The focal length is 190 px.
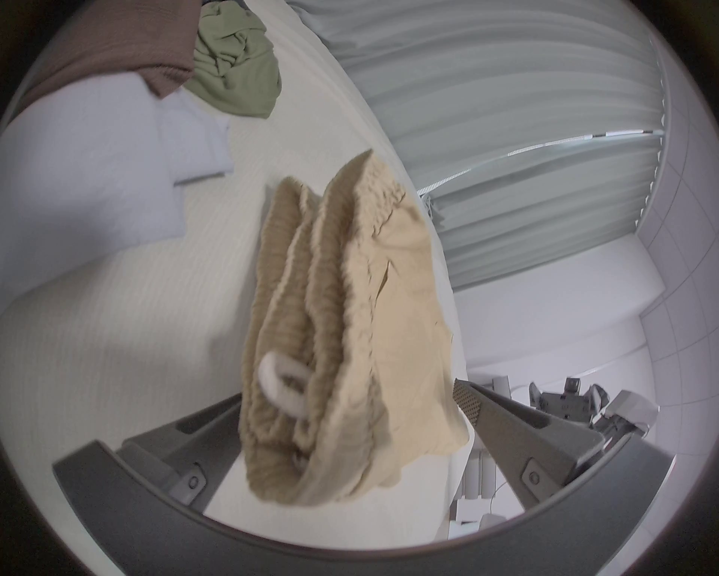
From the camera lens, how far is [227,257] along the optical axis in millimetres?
82

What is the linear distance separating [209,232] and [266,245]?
29mm

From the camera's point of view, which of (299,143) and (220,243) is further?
(299,143)

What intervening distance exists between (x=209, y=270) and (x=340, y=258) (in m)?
0.060

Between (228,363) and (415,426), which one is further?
(415,426)

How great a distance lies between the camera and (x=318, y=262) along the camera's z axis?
75 millimetres

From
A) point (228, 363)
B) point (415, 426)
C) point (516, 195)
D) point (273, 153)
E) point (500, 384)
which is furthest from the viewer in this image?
point (500, 384)

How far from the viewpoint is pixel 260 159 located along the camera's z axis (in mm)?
111

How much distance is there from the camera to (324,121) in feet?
0.697

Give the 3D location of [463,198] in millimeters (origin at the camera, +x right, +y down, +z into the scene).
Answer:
(726, -626, 1179)

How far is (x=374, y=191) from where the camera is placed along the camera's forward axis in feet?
0.301

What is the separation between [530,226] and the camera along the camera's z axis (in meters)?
1.257

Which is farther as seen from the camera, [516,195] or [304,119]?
[516,195]

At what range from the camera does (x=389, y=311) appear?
16.1 centimetres

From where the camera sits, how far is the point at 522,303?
1709 millimetres

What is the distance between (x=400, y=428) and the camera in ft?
0.429

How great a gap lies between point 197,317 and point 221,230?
0.145 feet

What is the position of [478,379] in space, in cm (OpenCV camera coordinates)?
(138.8, 106.3, 191.8)

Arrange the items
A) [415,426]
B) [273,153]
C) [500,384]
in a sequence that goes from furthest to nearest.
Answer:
[500,384] → [415,426] → [273,153]

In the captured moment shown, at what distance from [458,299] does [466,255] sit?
2.033ft

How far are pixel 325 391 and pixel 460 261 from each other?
1937mm

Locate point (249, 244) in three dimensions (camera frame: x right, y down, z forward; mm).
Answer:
(-59, -24, 95)

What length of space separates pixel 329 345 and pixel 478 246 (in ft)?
6.120
